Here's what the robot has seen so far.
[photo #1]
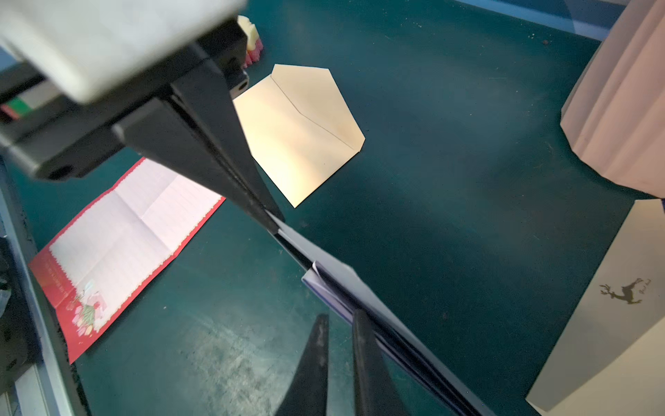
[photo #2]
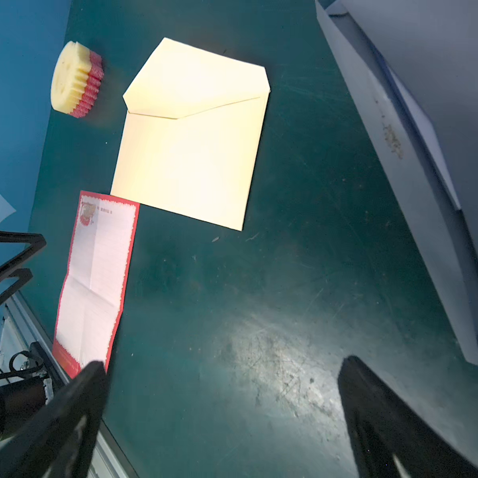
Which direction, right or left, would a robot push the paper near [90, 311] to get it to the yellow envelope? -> right
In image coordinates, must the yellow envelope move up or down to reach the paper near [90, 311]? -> down
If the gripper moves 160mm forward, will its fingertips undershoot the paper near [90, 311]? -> yes
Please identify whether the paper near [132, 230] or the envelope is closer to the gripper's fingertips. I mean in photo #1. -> the envelope
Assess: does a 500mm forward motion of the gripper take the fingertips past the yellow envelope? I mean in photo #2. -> yes
